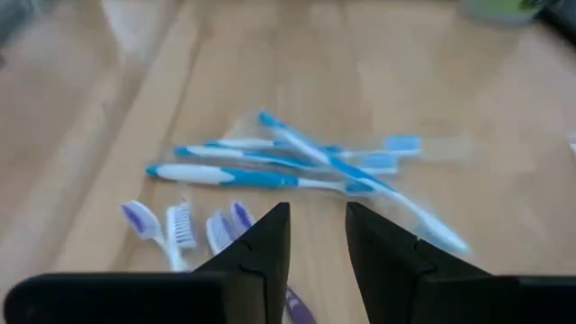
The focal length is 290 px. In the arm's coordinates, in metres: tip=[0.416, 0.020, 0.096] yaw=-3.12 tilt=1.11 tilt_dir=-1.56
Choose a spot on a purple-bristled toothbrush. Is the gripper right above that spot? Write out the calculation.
Purple-bristled toothbrush: pixel (297, 310)
Going straight down, the gripper lands at: (304, 298)
Offset right in the picture ~ -0.004 m
Offset up in the picture ~ -0.009 m
Picture right, in the arm's axes = (cos(yaw), sin(yaw)) = (cos(-3.12), sin(-3.12)) = (-1.000, -0.022)
Picture up, in the arm's axes = (-sin(yaw), cos(yaw)) = (0.022, -1.000)
Move = offset right * picture right + offset up * picture up = -0.004 * (-1.000, -0.022) + (-0.009) * (0.022, -1.000) = (0.004, 0.009) m
Target = tip + move = (0.416, 0.020) + (0.004, 0.009) = (0.420, 0.029) m
Distance to move = sqrt(0.004**2 + 0.009**2) = 0.010 m
Lined up (within 0.02 m)? 0.010 < 0.02, so yes
